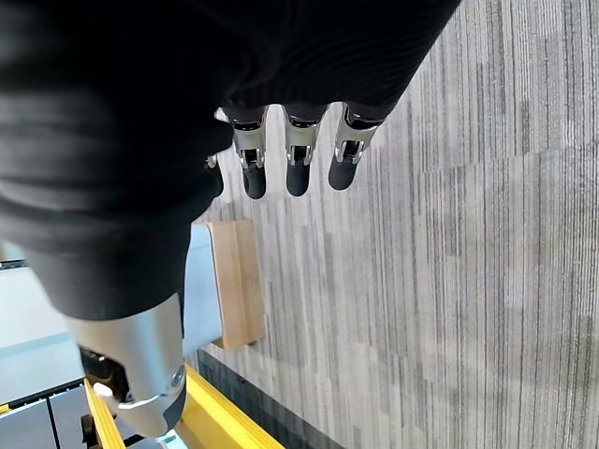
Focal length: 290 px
nearer the camera, the surface at column 312, row 34 or the surface at column 364, row 272 = The surface at column 312, row 34
larger camera distance the surface at column 284, row 66 or the surface at column 363, row 115 = The surface at column 363, row 115
the surface at column 363, row 115 ↔ the surface at column 14, row 180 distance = 10.6 cm
depth gap the surface at column 380, row 86 vs the surface at column 14, row 180 = 3.7 cm
viewer distance to the surface at column 81, row 258 = 5.5 cm
